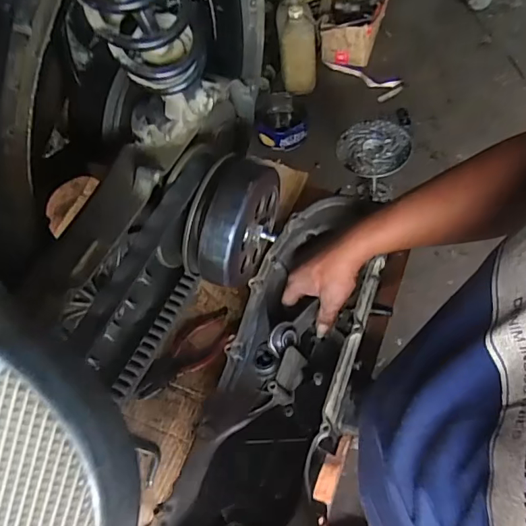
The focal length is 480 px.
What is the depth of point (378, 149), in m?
1.37
